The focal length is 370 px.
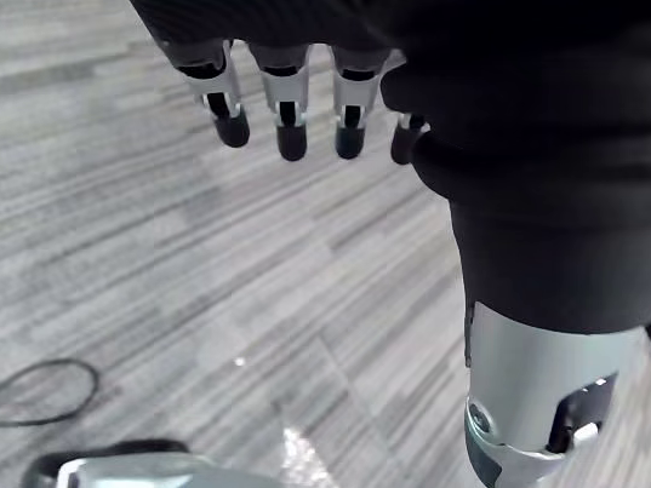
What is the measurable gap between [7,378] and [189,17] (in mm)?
547

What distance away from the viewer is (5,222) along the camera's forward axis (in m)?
0.477

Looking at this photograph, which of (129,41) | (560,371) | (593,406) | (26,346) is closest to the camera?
(560,371)

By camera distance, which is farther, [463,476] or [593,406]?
[463,476]

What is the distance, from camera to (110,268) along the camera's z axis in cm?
52.3

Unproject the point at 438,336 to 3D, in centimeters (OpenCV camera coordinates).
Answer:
(24.2, 19.8, 78.9)

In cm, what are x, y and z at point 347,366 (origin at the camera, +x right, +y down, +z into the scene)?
(4.0, 22.1, 66.0)

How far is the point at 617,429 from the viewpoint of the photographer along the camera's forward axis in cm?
100.6

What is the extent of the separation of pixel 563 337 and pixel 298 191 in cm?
67.3

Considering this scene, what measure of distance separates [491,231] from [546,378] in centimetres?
3.9

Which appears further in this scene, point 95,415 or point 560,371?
point 95,415

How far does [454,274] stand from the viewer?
87.5 centimetres

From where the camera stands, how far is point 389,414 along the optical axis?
67.1cm

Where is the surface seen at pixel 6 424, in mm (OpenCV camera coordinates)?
(-370, 209, 418)

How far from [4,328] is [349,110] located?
20.23 inches

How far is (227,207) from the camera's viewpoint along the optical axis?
0.641m

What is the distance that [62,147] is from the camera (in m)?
0.539

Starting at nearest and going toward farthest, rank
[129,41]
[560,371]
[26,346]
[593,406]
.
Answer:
[560,371], [593,406], [26,346], [129,41]

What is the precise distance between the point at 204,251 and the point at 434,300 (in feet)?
1.660

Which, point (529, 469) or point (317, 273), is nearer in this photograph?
point (529, 469)

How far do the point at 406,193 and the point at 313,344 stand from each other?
0.443 meters

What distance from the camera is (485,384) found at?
0.419ft

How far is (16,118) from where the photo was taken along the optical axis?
20.47 inches
